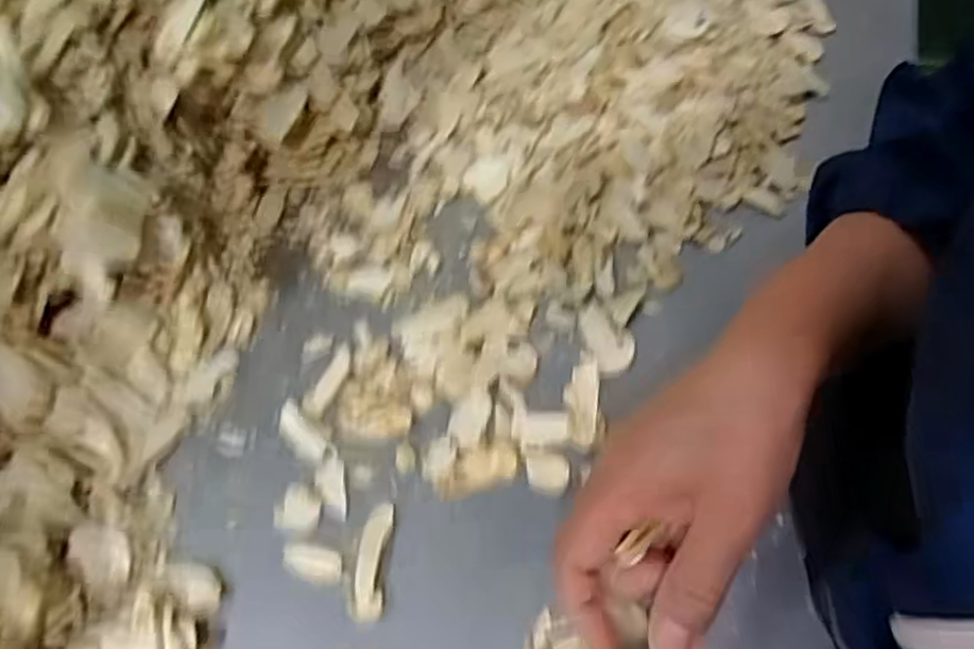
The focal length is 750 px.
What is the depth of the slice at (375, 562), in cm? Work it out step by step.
Edge pixels: (380, 504), (364, 622)
True size ≈ 6.3 cm
Size in the image = √((380 - 364)² + (622 - 504)²) = 119 px
Depth = focal length × true size / size in the image = 750 × 6.3 / 119 = 39.7 cm
